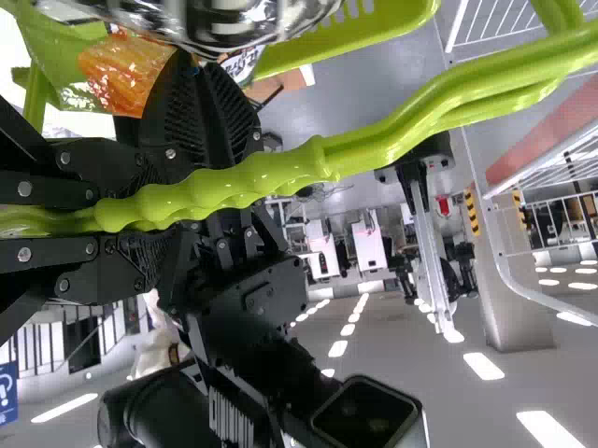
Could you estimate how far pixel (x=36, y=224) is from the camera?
13.1 cm
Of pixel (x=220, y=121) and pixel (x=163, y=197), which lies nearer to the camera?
pixel (x=163, y=197)
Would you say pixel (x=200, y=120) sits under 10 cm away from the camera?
no
